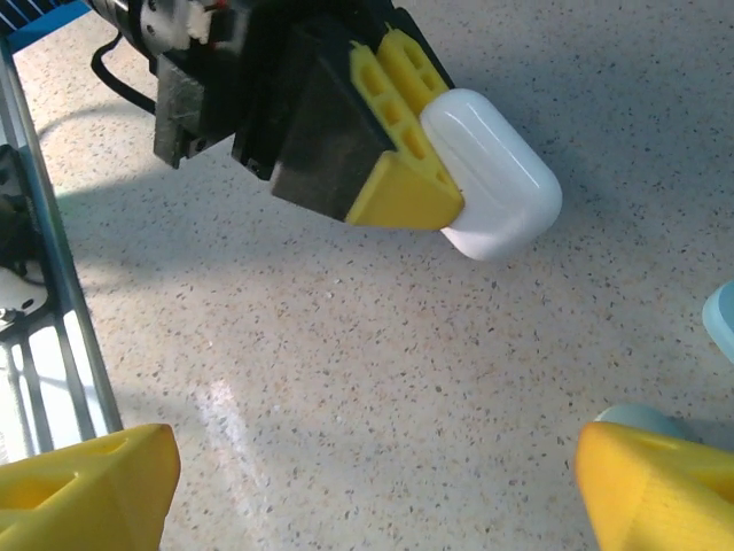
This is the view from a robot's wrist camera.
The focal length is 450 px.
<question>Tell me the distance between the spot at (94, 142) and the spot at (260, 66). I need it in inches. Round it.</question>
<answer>14 in</answer>
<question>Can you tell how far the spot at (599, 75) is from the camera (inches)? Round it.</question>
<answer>That's 13 in.</answer>
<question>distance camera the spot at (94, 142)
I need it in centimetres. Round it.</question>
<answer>It's 41 cm away.</answer>
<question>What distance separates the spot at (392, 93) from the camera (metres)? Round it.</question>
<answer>I'd say 0.15 m.</answer>
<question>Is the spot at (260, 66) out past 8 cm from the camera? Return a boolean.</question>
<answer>True</answer>
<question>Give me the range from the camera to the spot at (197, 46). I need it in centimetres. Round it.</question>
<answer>Around 13 cm.</answer>
